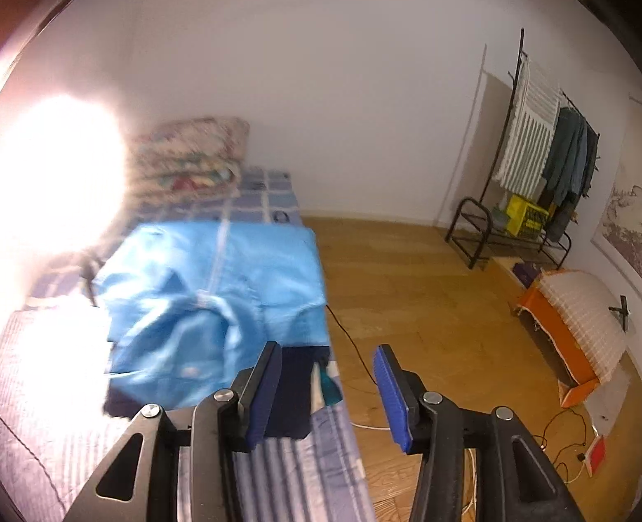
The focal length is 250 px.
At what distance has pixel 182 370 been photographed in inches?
8.97

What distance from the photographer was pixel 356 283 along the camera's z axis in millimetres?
1188

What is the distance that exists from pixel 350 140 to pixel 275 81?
58.2 cm

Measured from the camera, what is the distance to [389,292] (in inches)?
45.91

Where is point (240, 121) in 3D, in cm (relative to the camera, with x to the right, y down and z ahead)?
(-40.4, -70.7, 110.0)

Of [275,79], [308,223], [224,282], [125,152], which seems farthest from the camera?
[308,223]

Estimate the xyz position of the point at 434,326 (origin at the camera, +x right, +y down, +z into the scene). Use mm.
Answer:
(506, 284, 1025)

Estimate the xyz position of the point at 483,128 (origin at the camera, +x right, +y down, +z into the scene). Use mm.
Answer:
(1221, -1028, 1448)

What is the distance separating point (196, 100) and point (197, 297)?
52.43 inches

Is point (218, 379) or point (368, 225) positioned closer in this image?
point (218, 379)

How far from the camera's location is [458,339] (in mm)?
969

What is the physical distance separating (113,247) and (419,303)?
1.280 meters

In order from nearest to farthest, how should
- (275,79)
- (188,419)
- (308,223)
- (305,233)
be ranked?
(188,419) → (305,233) → (275,79) → (308,223)

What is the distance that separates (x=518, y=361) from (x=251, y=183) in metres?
1.576

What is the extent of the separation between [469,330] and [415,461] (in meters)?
0.692

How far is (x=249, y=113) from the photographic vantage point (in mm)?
1209

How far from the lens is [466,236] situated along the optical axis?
1770 millimetres

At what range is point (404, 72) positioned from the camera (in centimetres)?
118.3

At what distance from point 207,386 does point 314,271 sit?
0.692 feet

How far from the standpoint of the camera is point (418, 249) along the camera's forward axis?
1.549 metres

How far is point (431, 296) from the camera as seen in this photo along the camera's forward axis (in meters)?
1.188

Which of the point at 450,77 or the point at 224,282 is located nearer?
the point at 224,282
